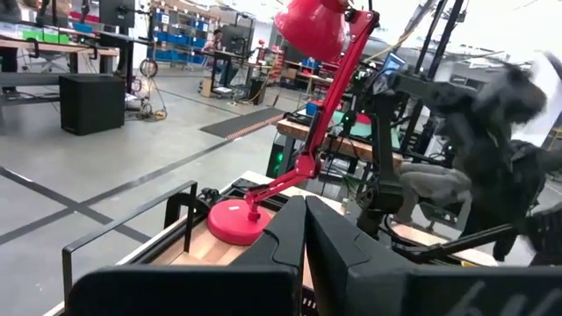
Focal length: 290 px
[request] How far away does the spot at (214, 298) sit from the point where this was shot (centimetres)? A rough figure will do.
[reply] Its depth is about 3 centimetres.
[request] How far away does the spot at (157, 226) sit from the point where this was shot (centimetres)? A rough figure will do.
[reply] Its depth is about 200 centimetres.
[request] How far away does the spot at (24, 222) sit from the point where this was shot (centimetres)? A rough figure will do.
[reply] Its depth is about 174 centimetres.
